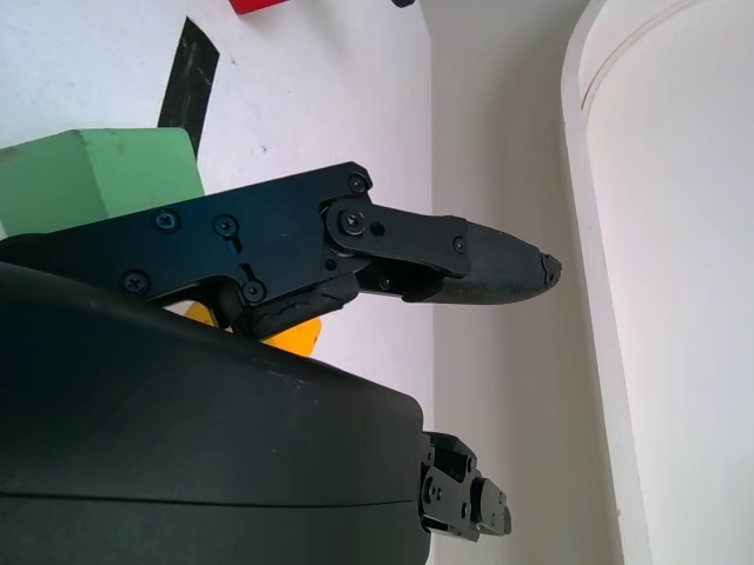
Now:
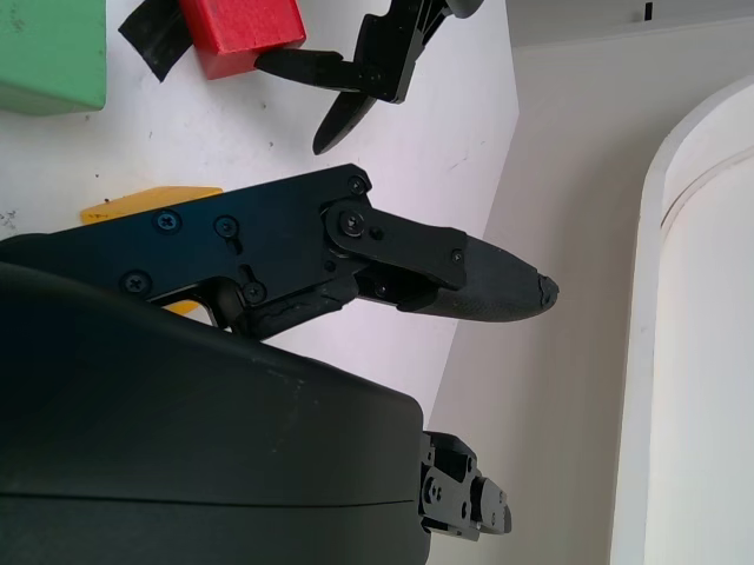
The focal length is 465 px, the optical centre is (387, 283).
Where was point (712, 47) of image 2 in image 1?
out of view
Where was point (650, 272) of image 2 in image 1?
[588, 171]
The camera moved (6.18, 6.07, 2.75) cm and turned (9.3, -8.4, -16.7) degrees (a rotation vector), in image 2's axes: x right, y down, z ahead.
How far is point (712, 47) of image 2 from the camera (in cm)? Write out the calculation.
In image 1: out of view, so can't triangulate
Estimated depth ≈ 88.8 cm
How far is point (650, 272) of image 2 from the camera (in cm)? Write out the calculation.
In image 1: (588, 171)
Lens distortion: small
Corrected for the turn = (588, 171) rotated by (-9.3, 8.4, 16.7) degrees = (685, 318)
Disparity in y = 318 - 272 = 46 px
Pixels from centre = 318 - 283 = 35 px
Depth = (focal length * move down - pixels from centre * move ahead) / disparity = (465 * 6.07 - 35 * 2.75) / 46 = (2822.55 - 96.25) / 46 = 2726.3 / 46 = 59.3 cm
